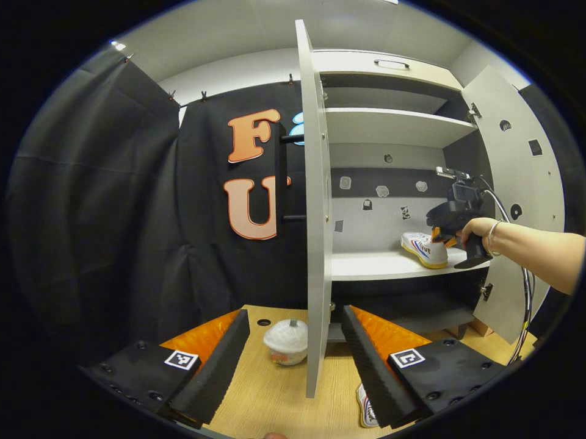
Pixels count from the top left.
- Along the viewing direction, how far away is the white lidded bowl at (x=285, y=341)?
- About 40.1 cm.
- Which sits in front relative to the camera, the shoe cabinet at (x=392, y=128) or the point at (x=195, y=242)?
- The shoe cabinet at (x=392, y=128).
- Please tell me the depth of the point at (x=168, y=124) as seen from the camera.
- About 85.1 cm.
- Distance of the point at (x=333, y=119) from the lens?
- About 48.2 cm.
